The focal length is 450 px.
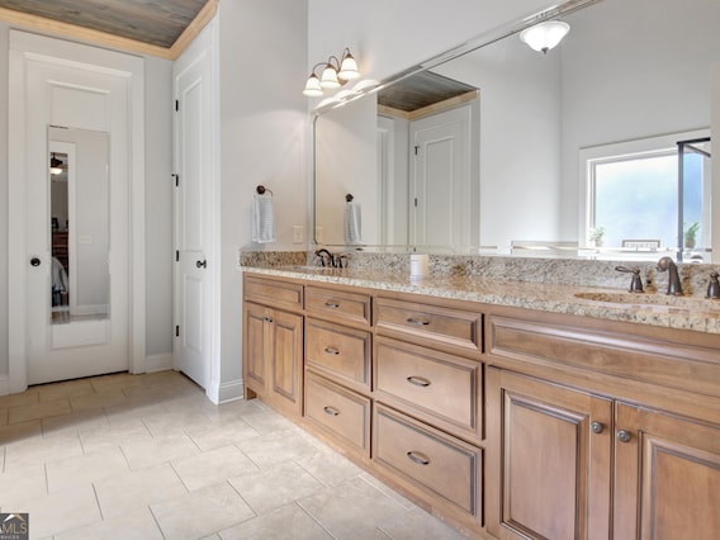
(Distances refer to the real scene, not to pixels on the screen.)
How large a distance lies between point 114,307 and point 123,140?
4.31 feet

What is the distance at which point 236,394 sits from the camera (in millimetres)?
2971

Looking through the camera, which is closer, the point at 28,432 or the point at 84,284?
the point at 28,432

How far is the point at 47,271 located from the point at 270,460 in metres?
2.31

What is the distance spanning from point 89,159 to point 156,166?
469 mm

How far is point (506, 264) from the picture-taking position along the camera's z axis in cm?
201

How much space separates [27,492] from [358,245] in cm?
203

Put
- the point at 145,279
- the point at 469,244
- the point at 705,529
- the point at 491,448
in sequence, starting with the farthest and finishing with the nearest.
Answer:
the point at 145,279
the point at 469,244
the point at 491,448
the point at 705,529

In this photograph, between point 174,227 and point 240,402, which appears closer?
point 240,402

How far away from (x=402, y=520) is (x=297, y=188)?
89.0 inches

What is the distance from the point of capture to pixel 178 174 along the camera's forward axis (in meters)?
3.56

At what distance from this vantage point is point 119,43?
3444mm

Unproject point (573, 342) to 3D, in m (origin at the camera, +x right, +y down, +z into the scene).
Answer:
(0.57, 0.19, 1.20)

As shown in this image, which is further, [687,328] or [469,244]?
[469,244]

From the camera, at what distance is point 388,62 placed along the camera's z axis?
261 cm

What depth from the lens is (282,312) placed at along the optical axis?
251 centimetres

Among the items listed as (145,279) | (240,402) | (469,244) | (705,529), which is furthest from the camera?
(145,279)

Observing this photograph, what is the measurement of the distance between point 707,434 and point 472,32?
1871mm

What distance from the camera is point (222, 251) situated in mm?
2903

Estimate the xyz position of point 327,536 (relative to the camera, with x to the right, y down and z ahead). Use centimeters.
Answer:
(-12, 95, 160)

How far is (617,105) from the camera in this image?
5.50ft

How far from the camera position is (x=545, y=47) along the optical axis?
1.86m

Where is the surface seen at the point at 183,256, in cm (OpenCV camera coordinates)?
(-139, -10, 352)
